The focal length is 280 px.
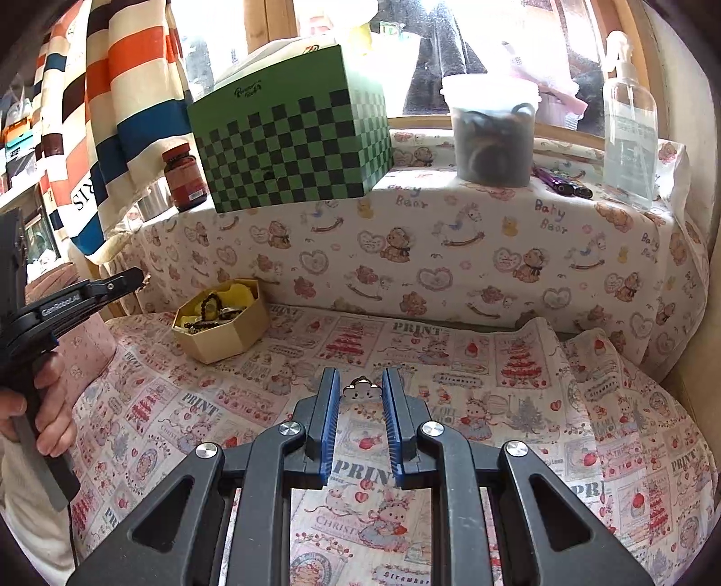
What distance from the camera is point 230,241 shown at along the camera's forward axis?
0.320 metres

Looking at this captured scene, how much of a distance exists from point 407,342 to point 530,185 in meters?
0.205

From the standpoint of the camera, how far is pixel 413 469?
0.208 feet

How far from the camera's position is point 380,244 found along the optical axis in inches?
10.38

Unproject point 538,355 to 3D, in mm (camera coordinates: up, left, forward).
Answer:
(-48, -165, 215)

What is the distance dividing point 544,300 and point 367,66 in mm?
288

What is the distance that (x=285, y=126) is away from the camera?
0.190 meters

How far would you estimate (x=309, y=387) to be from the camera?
0.239 metres

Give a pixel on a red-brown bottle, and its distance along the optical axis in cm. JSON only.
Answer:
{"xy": [184, 178], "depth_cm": 31.4}

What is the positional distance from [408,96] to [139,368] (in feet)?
2.610

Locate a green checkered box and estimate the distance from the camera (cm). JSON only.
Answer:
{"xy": [292, 135], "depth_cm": 19.3}

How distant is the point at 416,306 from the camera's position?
0.299 metres

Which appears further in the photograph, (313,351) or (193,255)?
(193,255)

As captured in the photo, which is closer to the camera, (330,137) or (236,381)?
(330,137)

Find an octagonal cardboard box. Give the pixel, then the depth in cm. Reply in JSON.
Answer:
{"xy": [226, 336], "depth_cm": 26.7}

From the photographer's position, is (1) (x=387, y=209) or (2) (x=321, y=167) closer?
(2) (x=321, y=167)

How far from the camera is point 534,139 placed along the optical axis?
243 millimetres

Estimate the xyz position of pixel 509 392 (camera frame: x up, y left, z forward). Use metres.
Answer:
(-0.075, -0.126, 0.202)

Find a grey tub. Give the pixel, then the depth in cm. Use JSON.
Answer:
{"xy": [491, 135], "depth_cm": 18.7}

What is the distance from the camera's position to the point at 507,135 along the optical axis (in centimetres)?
18.1

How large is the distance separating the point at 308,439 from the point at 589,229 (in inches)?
10.63

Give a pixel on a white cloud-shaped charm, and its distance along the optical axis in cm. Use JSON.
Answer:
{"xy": [360, 391], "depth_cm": 23.1}

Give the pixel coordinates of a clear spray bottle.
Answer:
(630, 127)
